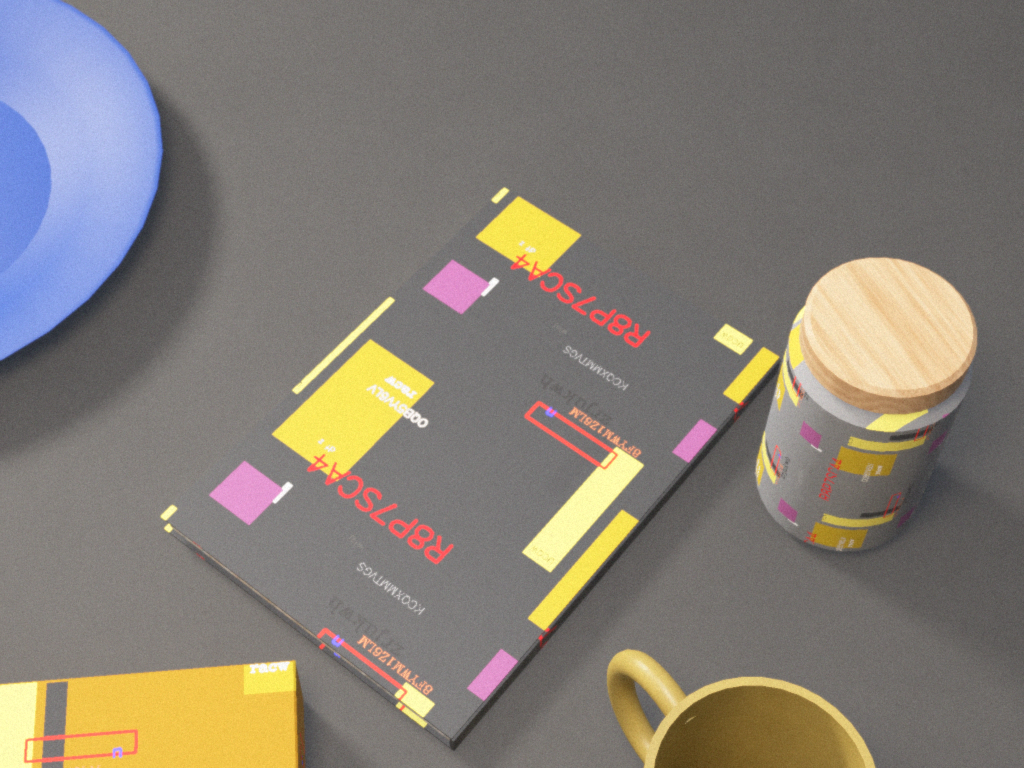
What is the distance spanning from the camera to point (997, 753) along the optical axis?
63.9cm

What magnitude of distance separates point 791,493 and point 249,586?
21.8cm

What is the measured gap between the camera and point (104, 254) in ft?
2.42

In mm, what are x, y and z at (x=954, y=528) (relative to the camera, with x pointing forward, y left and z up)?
(693, -182, -59)

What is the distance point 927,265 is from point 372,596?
301 mm

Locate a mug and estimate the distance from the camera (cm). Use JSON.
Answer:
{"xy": [730, 722], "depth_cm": 58.1}

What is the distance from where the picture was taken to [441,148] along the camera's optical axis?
2.640 ft

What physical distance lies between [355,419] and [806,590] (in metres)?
0.20

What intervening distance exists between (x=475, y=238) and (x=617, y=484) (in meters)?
0.14

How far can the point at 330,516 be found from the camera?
2.228 ft

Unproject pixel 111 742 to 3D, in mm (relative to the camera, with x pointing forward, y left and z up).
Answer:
(597, 142, -127)

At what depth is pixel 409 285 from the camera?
2.444 ft

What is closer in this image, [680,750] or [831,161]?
[680,750]

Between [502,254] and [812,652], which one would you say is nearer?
[812,652]

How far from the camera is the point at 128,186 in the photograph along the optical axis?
2.504 feet

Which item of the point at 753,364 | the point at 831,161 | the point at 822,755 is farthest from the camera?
the point at 831,161

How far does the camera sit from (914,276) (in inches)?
24.37

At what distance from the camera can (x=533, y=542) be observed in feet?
2.21
